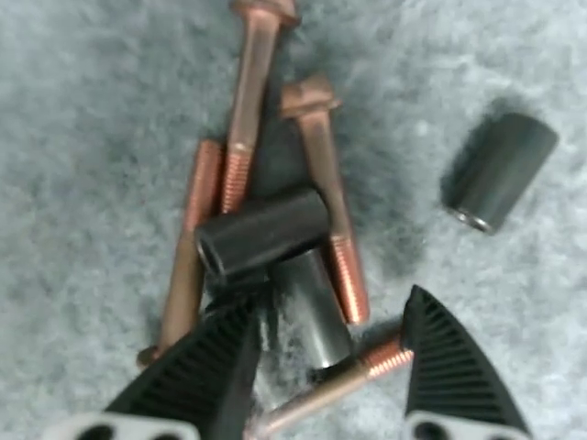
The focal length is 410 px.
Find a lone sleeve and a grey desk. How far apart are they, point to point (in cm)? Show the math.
Lone sleeve: pixel (500, 170), depth ≈ 11.6 cm
Grey desk: pixel (83, 110), depth ≈ 11.5 cm
Offset across the image ≈ 11.7 cm
Depth offset = 11.6 - 11.5 = 0.1 cm
Total distance = √(offset across the image² + depth offset²) = √(11.7² + 0.1²) = 11.7 cm
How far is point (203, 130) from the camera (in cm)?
11.8
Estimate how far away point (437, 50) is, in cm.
12.0
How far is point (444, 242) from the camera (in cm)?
12.7
